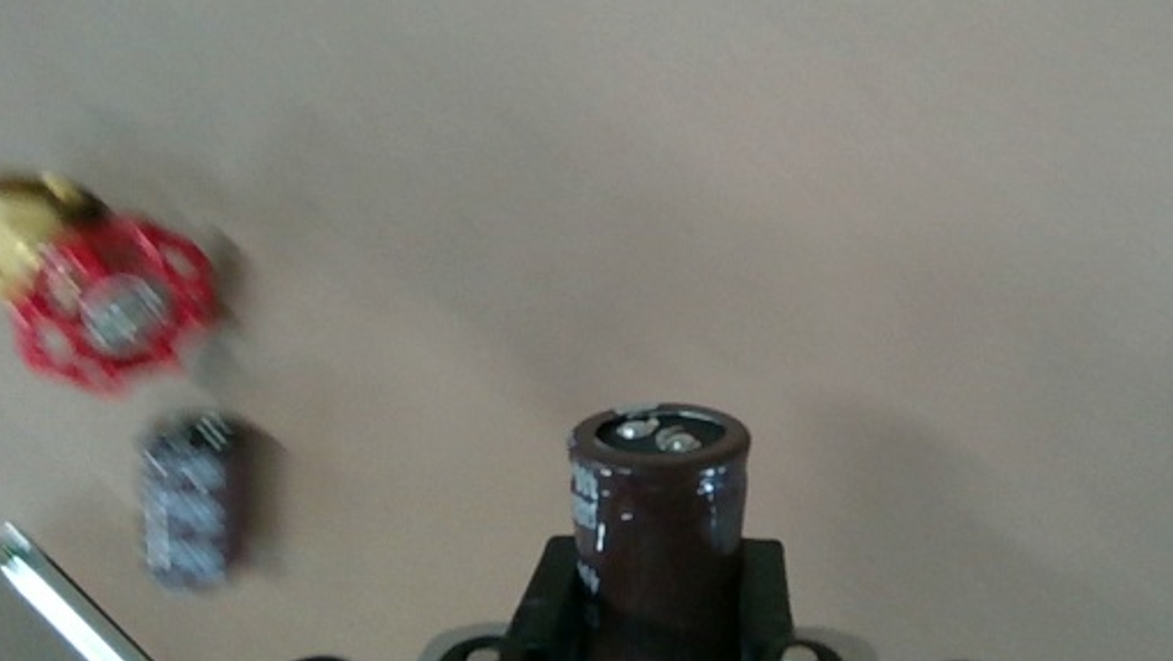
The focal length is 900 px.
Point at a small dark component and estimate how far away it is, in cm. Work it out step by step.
Location: (190, 500)
Edges: (181, 588), (203, 411)
Span in pixels = √((203 - 181)² + (588 - 411)²) = 178 px
Physical span ≈ 5.4 cm
Distance from the camera = focal length × physical span / span in pixels = 900 × 5.4 / 178 = 27.3 cm
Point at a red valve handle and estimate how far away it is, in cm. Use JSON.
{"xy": [111, 301], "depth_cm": 24.2}
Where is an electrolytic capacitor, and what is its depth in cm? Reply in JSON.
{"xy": [654, 539], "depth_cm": 13.8}
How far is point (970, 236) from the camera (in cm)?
22.0
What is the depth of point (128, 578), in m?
0.31
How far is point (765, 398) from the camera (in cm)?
24.2
